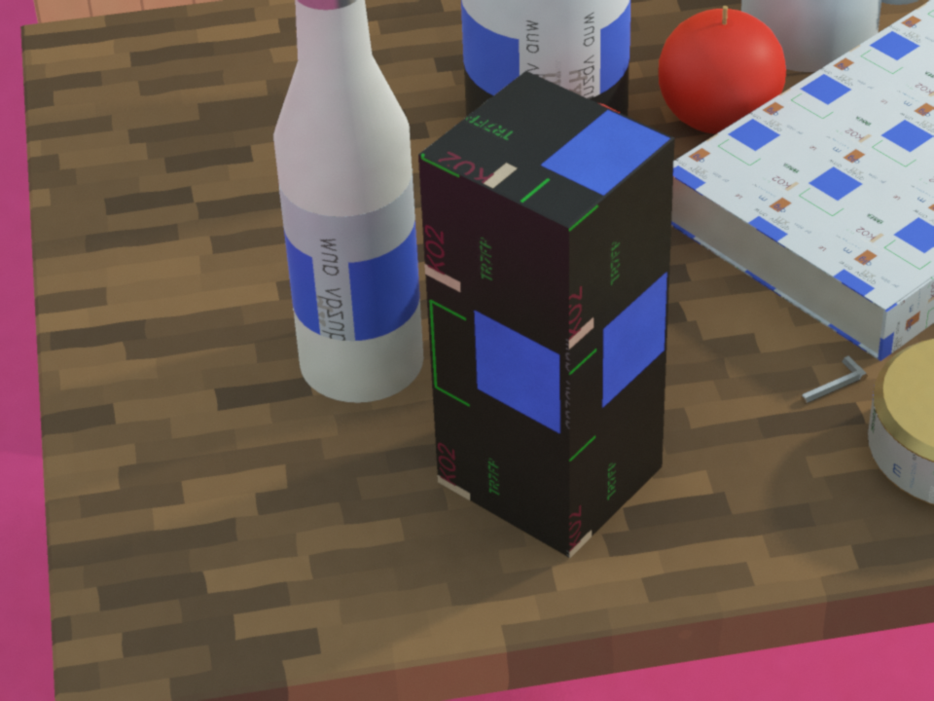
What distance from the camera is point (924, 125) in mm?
1164

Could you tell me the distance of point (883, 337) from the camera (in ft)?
3.53

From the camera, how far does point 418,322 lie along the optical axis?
3.522 ft

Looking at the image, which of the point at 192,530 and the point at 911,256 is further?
the point at 911,256

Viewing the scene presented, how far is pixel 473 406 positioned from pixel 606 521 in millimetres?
86

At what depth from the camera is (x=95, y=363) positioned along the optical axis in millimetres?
1103

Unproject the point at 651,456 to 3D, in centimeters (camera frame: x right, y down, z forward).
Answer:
(8.3, 4.8, 102.4)

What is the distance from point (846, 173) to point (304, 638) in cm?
37.3

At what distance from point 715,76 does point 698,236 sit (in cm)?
8.7

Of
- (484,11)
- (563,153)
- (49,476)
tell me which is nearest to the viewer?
(563,153)

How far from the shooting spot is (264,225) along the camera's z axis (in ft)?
3.85

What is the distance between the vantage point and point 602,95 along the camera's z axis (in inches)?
46.57

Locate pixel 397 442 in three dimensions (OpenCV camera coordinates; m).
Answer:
(-0.032, 0.043, 1.057)

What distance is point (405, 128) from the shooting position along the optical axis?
99.9 cm

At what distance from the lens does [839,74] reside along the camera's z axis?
1.20m

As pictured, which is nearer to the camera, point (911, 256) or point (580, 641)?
point (580, 641)

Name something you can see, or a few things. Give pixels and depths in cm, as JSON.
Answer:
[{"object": "hex key", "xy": [838, 383], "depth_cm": 107.0}]

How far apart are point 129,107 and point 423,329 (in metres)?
0.25
